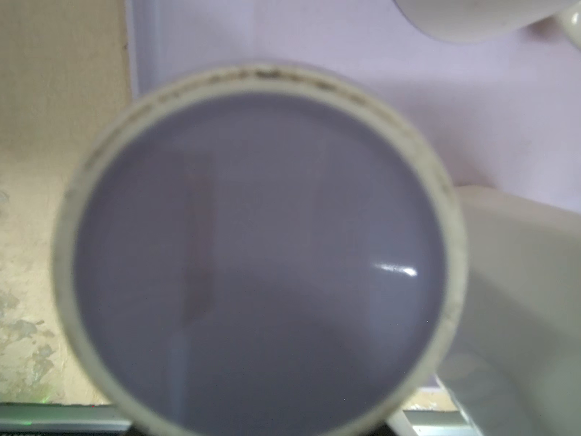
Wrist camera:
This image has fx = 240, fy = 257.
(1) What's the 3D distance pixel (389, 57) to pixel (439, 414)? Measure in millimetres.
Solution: ~211 mm
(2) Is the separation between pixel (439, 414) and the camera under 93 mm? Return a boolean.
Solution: false
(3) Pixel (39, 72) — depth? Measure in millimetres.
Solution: ~100 mm
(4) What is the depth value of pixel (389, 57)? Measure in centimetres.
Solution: ~11.5 cm
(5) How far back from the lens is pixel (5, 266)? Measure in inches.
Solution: ~4.8 in
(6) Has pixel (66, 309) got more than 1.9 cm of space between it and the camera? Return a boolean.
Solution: true
